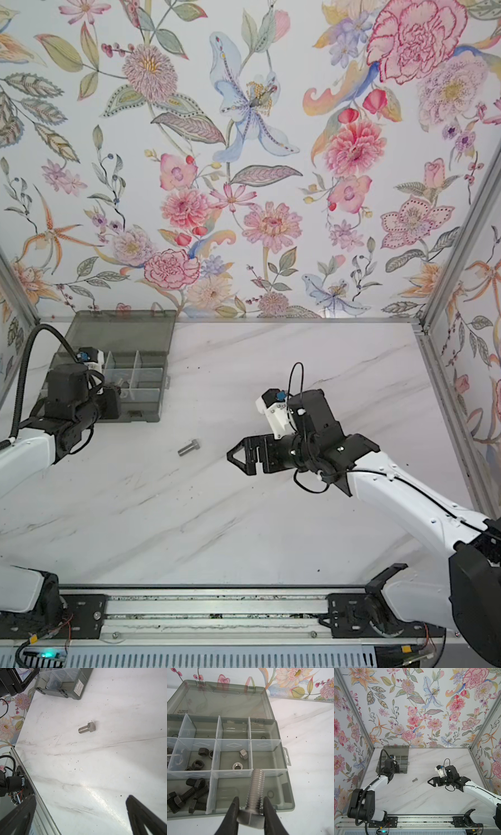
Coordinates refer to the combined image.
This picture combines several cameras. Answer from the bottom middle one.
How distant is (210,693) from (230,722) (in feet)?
0.588

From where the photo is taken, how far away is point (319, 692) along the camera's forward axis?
15.87 inches

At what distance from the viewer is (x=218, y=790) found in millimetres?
207

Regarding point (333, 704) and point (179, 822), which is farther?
point (333, 704)

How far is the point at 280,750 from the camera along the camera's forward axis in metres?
0.219

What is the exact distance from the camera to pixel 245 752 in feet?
0.734

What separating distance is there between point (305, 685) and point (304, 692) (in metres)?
0.025

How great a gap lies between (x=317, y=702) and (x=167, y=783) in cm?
55.7

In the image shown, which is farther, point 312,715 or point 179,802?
point 312,715

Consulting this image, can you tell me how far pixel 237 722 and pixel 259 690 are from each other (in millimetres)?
218

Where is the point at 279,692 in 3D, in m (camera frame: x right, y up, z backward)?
(0.126, 0.236, -0.396)

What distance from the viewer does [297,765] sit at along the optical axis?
255 mm

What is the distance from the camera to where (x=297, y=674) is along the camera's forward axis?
344 millimetres

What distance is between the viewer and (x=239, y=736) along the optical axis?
0.271 metres

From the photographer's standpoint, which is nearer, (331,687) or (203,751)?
(203,751)

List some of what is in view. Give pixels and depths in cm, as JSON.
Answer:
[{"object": "long silver hex-head bolt", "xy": [256, 783], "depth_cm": 9.5}, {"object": "smoky-grey translucent plastic organiser box", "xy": [265, 759], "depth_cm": 25.1}]

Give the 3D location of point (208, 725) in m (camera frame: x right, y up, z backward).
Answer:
(-0.113, 0.066, -0.253)

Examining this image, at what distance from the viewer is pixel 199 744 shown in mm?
209
